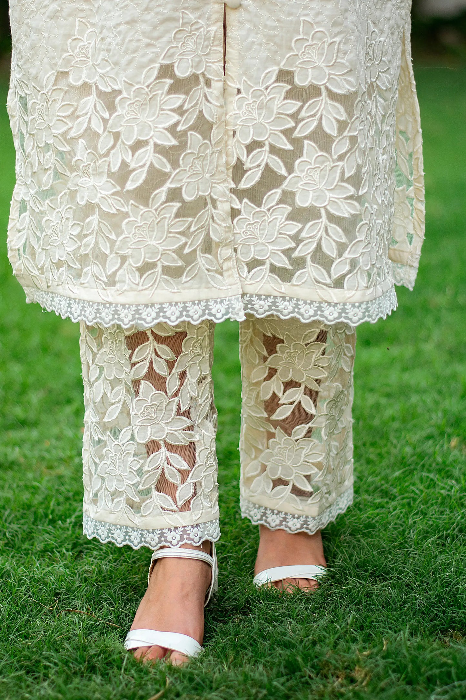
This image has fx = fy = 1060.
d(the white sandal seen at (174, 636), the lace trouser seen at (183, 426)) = 0.25 metres
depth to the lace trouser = 1.30 metres
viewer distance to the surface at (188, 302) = 1.21 metres
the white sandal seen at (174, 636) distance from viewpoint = 1.29 metres
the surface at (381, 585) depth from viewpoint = 1.43 metres
